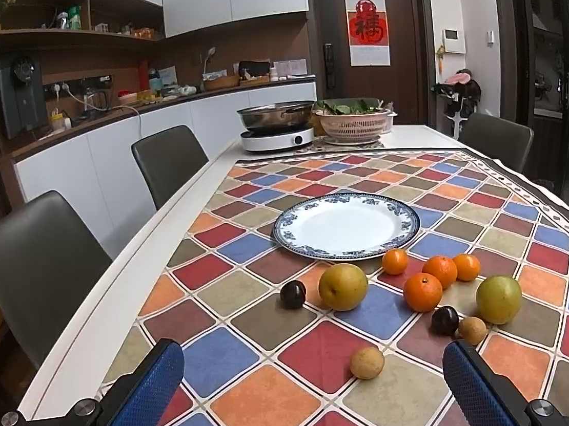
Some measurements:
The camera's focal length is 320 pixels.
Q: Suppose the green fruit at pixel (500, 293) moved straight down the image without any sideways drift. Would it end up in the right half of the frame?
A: yes
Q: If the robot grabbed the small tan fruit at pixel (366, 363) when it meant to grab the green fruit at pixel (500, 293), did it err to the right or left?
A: left
